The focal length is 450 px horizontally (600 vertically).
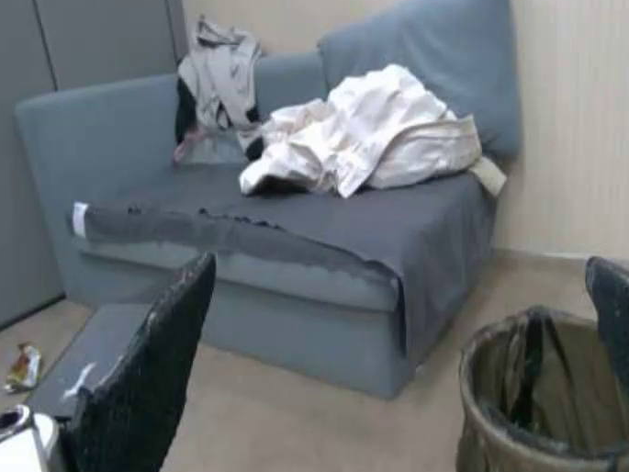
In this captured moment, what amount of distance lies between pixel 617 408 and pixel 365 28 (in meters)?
1.13

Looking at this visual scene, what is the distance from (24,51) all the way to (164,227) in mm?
853

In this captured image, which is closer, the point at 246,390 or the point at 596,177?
the point at 246,390

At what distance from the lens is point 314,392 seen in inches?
40.18

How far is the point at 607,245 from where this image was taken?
4.284 ft

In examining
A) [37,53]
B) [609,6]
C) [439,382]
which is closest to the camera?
[439,382]

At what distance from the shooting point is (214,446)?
92.8 centimetres

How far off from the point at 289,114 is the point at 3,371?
1.01 m

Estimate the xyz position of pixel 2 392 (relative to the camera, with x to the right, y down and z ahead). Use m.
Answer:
(-0.840, 0.319, 1.269)

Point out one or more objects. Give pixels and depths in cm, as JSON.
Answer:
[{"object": "can", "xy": [553, 449], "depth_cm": 41.8}]

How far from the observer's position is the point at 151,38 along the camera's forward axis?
79.44 inches

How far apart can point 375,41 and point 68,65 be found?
114.0 centimetres

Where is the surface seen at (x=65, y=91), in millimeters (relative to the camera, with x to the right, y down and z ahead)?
(-834, -363, 1613)

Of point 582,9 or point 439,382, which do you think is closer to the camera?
point 439,382

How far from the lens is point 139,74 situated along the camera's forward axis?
77.56 inches

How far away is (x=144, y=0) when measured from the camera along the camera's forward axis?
6.507 ft

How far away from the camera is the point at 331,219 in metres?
1.03

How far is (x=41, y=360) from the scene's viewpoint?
138.0 centimetres
